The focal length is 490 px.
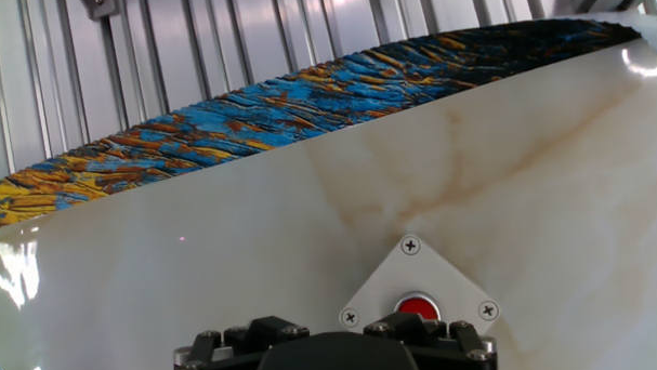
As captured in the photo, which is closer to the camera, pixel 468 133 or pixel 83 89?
pixel 468 133

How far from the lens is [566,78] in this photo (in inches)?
14.84

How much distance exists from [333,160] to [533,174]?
158mm

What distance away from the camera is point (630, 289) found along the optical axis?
1.172 feet

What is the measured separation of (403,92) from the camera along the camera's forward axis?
402 millimetres

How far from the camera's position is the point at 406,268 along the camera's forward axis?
30.7cm

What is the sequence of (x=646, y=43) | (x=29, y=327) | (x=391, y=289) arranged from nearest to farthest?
(x=391, y=289), (x=646, y=43), (x=29, y=327)

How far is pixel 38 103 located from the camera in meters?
0.465

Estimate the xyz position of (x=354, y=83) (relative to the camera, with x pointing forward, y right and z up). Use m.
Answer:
(0.409, 0.022, 0.084)

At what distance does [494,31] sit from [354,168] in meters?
0.149

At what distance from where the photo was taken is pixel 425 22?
405 mm

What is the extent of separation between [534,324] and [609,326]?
0.176 feet

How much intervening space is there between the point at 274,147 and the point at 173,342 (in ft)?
0.614

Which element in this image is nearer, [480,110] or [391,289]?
[391,289]

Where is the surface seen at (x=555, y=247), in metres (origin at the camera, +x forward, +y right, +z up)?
(0.369, 0.173, -0.047)

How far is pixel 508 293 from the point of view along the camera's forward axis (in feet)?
1.224

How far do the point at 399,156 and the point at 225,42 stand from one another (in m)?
0.184

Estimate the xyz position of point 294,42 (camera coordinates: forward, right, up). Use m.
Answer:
(0.425, -0.029, 0.122)

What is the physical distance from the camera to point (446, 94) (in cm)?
39.6

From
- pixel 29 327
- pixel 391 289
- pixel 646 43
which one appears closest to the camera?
pixel 391 289

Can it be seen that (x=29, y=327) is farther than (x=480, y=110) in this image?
Yes

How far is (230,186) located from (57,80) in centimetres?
19.7

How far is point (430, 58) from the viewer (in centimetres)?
39.3
